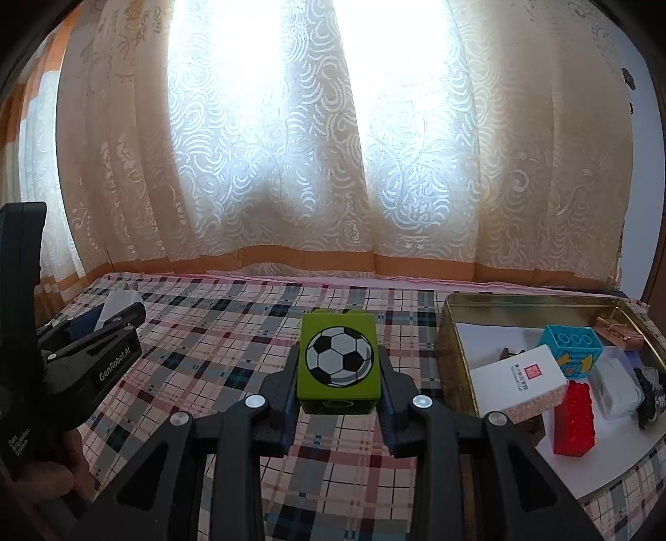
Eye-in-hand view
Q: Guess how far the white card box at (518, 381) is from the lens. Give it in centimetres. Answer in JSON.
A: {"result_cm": 12.6}
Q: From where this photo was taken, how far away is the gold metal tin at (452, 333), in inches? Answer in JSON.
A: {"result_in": 6.9}
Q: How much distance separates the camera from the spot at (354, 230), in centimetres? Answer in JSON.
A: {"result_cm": 32.7}
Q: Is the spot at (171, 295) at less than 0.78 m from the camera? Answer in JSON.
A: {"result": true}
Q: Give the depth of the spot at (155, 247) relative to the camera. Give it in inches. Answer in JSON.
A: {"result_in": 15.5}
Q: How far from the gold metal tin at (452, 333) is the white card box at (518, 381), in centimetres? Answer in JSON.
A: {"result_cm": 6.4}
